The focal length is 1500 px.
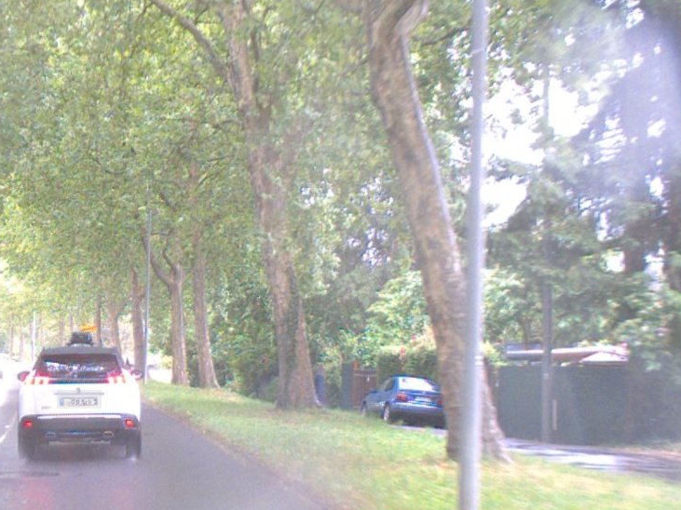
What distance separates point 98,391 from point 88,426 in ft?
1.59

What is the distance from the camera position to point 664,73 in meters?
30.5

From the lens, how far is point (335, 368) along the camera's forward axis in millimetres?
61245

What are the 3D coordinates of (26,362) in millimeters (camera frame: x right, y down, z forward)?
(-4278, 1395, 20179)

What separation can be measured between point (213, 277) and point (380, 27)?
4019cm

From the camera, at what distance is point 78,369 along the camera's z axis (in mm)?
20319

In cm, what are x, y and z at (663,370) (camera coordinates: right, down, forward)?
(629, 220, 3048)

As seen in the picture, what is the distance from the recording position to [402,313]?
6155 cm

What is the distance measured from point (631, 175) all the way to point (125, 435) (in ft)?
44.3

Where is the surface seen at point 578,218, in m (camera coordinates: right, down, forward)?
(4.58, -0.67, 30.16)

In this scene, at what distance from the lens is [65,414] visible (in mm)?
20122

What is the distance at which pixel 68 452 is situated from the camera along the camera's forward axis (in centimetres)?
2013

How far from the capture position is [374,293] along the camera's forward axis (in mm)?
63689

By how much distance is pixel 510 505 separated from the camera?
1382cm

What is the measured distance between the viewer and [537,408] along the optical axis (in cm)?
3731
